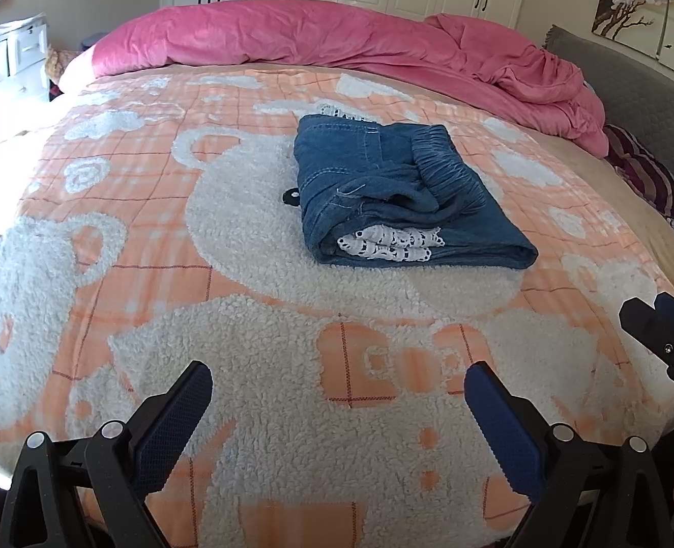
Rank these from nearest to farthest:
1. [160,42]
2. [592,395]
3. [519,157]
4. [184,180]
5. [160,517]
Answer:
[160,517]
[592,395]
[184,180]
[519,157]
[160,42]

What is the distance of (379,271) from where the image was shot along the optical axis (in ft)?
0.676

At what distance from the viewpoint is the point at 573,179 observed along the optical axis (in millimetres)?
458

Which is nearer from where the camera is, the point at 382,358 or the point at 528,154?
the point at 382,358

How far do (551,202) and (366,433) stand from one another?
396 millimetres

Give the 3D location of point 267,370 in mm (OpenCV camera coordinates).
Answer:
(-34, 47, 148)

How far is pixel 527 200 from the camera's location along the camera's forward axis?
13.05 inches

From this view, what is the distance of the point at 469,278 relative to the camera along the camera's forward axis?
0.704 ft

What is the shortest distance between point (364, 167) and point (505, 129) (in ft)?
1.722

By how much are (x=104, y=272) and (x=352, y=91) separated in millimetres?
482

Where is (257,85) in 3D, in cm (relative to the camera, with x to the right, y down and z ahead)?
(-13.8, -33.0, 46.6)

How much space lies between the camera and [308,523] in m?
0.110

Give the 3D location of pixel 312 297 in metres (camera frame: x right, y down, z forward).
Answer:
(-0.014, 0.014, 0.182)

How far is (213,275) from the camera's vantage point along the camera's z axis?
18.1 cm

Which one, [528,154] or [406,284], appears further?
[528,154]

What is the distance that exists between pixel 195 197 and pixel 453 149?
0.224 metres

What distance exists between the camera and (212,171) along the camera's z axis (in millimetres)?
262

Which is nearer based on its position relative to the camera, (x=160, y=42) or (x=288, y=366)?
(x=288, y=366)

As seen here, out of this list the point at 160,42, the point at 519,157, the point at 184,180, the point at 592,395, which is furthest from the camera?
the point at 160,42

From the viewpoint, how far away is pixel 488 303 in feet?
0.660

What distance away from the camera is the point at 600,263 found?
270 mm

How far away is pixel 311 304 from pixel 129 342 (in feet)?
0.350

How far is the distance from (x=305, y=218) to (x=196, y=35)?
0.759 m
